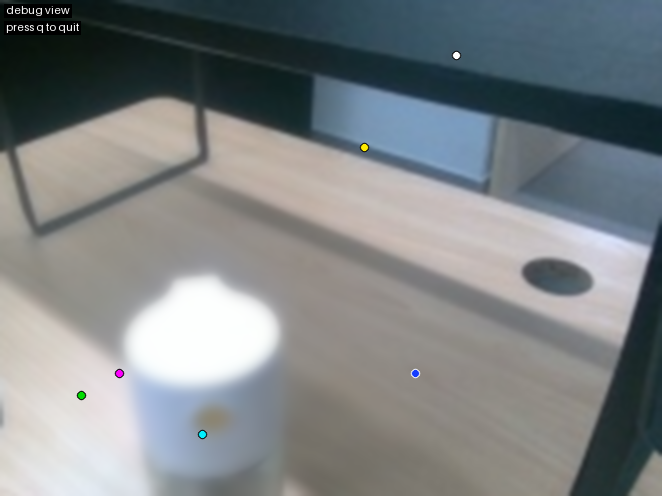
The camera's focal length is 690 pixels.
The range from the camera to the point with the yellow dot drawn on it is 216.2 cm.
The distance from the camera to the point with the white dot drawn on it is 31.4 cm.
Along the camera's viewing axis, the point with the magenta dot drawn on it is 51.5 cm out.
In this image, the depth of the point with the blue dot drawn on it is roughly 53.0 cm.
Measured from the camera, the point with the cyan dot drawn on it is 30.0 cm away.
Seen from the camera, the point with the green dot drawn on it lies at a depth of 49.1 cm.
